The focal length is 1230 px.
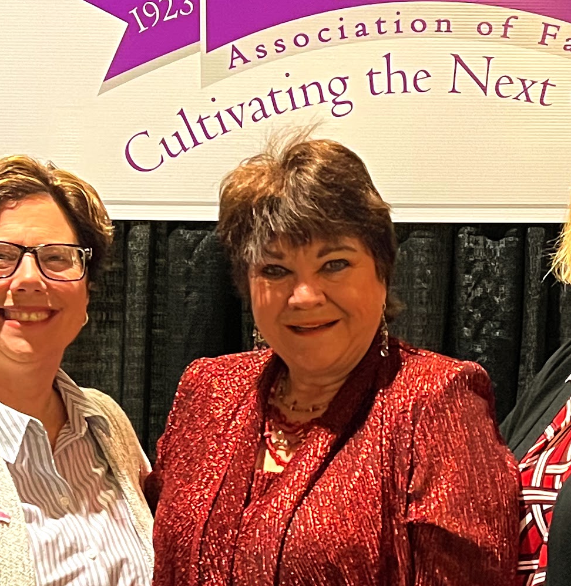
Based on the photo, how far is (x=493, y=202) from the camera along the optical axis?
7.03 ft

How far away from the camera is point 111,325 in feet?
7.48

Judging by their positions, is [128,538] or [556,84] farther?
[556,84]

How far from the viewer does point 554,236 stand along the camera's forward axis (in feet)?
7.17

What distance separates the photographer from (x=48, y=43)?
2.19 m

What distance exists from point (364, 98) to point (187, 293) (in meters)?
0.47

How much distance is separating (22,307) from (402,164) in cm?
79

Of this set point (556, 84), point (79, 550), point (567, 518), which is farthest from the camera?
point (556, 84)

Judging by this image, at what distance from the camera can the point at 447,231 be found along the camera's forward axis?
220 centimetres

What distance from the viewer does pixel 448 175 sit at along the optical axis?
2.15m

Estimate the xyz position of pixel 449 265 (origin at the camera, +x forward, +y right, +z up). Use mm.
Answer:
(2212, 296, 50)

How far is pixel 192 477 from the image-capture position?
1594mm

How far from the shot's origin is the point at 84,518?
169 centimetres

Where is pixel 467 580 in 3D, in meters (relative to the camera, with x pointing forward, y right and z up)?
(1.42, 0.21, -0.33)

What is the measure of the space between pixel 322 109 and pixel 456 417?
2.76ft

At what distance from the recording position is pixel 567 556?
1.36 metres

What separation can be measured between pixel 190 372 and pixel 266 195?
32cm

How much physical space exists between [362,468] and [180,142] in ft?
2.99

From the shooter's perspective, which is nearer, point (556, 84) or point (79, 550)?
point (79, 550)

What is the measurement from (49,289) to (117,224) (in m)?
0.63

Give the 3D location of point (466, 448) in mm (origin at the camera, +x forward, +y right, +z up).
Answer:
(1455, 214, -183)

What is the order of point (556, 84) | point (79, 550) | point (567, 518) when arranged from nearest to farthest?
point (567, 518) < point (79, 550) < point (556, 84)

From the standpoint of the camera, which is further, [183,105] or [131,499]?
[183,105]
